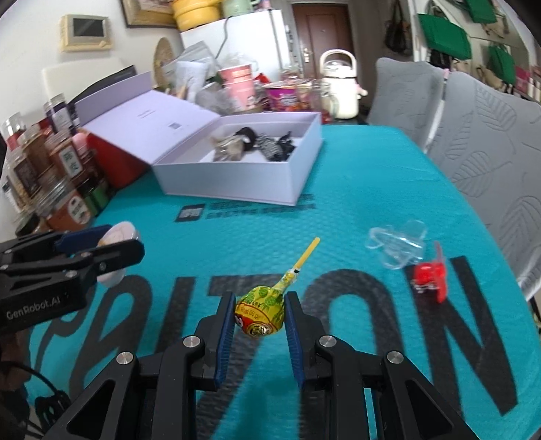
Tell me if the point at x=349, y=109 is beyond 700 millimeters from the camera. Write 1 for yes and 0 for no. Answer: 0
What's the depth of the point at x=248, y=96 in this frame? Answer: approx. 529 millimeters
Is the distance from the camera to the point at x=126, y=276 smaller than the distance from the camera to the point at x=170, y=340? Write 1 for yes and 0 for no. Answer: 0
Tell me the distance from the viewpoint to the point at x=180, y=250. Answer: approx. 239 millimeters
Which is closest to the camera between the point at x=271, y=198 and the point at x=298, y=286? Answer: the point at x=298, y=286
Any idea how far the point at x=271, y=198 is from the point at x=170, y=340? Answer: approx. 194 millimeters
